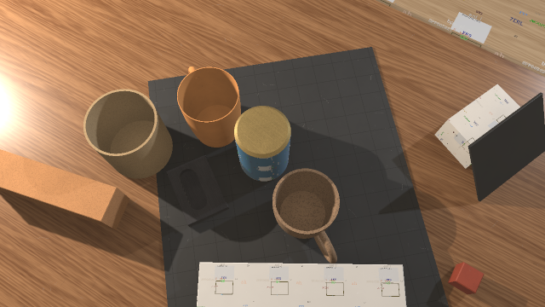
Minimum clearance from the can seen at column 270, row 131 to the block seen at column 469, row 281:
276 millimetres
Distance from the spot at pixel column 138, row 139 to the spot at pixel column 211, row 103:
126 millimetres
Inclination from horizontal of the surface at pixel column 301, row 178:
86 deg
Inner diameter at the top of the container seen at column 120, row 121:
92 millimetres
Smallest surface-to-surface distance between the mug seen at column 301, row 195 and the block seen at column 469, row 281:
160 millimetres
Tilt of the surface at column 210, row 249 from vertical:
90 deg
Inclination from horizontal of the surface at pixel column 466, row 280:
1 deg
